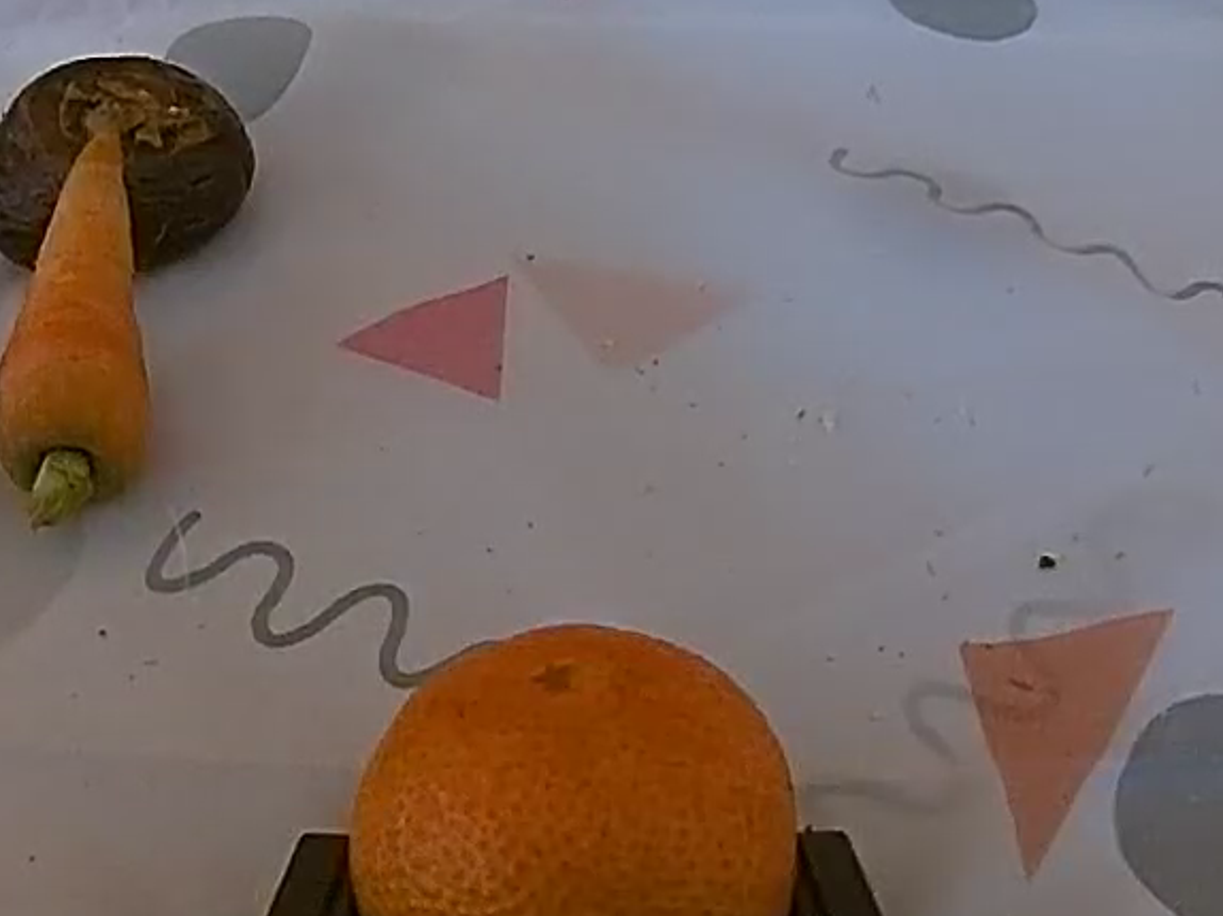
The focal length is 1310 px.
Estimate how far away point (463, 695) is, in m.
0.11
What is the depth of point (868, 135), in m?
0.21
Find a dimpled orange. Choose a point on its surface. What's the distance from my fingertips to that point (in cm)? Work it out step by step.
Where the fingertips would meet: pixel (581, 879), depth ≈ 12.9 cm
Dimpled orange: pixel (578, 848), depth ≈ 10.0 cm
Ahead = object depth − fingertip depth = 10.0 − 12.9 = -2.9 cm
Right of the fingertips ≈ 0.0 cm
Down from the fingertips ≈ -1.1 cm
Distance = √(ahead² + right² + down²) = √((-2.9)² + 0.0² + (-1.1)²) = 3.1 cm
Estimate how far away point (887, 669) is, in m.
0.14
